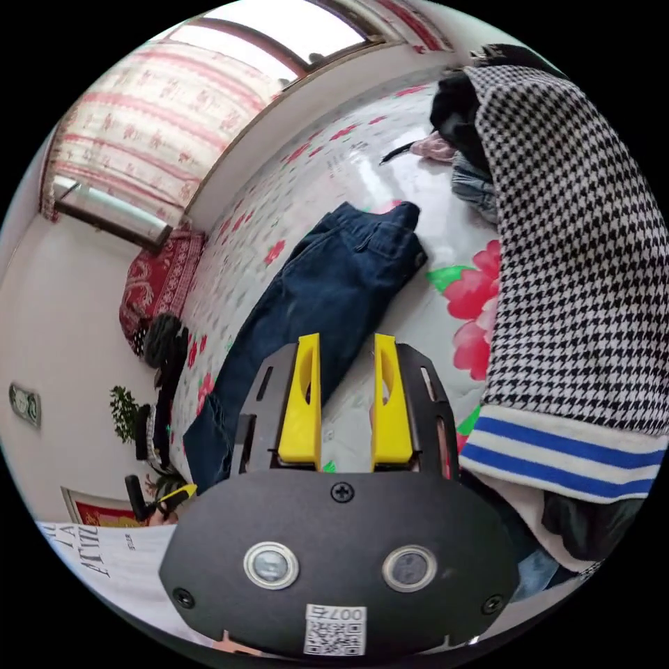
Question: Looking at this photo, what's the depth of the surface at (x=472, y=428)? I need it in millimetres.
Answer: 190 millimetres

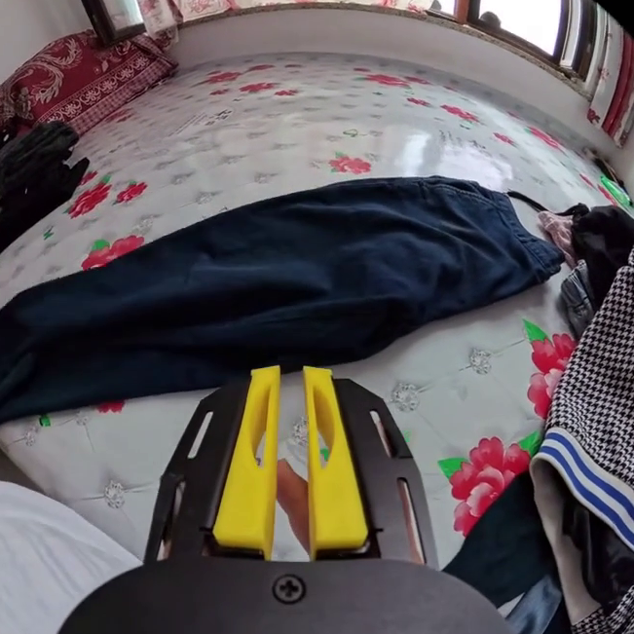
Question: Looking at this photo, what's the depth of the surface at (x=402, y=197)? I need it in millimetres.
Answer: 535 millimetres

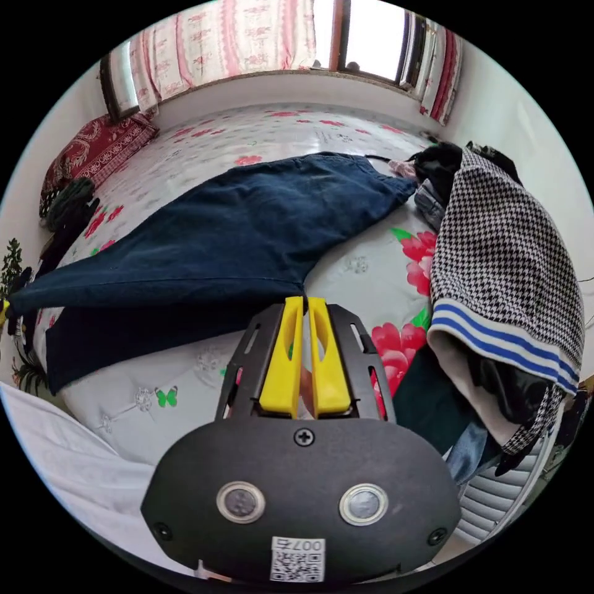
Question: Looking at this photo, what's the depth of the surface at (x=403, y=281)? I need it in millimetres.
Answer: 291 millimetres

